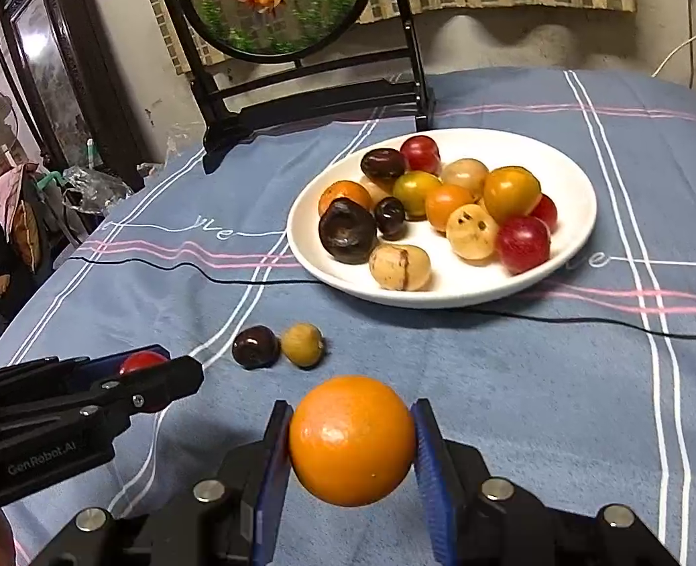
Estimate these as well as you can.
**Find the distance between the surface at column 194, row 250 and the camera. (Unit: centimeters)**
about 40.8 cm

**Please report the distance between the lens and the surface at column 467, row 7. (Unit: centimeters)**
about 90.9 cm

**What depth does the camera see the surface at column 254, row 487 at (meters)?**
about 0.077 m

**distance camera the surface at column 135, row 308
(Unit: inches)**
about 14.5 in

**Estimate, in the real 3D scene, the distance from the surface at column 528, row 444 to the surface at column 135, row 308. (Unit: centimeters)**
about 35.9 cm

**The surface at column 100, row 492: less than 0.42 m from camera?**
yes

